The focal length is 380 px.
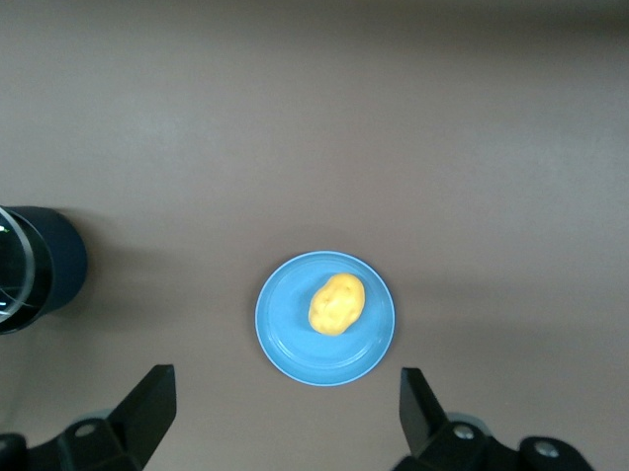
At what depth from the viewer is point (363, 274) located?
1.806 ft

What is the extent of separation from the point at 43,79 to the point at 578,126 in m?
0.761

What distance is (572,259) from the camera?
1.817 feet

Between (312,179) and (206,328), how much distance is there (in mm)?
273

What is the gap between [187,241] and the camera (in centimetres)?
56.2

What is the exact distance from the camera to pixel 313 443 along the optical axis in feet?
1.941

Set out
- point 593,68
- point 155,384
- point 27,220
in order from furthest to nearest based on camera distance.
point 593,68
point 27,220
point 155,384

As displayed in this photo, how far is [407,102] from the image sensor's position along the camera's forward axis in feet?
1.754

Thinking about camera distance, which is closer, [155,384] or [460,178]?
[155,384]

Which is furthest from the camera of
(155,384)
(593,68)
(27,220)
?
(593,68)

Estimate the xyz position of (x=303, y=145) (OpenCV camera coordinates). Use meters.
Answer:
(-0.016, -0.128, 0.544)

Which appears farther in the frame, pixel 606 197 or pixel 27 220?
pixel 606 197

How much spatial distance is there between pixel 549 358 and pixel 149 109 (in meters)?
0.694

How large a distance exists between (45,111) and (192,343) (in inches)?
15.63

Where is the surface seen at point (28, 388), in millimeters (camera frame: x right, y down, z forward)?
(-445, 238, 591)

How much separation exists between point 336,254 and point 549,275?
0.316 m

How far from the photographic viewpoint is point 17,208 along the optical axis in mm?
509

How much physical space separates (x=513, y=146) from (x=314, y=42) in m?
0.317

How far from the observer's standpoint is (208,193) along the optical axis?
55.4 centimetres

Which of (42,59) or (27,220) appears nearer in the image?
(27,220)

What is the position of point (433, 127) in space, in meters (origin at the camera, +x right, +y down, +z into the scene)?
(0.168, -0.152, 0.538)

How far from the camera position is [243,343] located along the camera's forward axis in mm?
576

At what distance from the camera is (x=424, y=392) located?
126mm
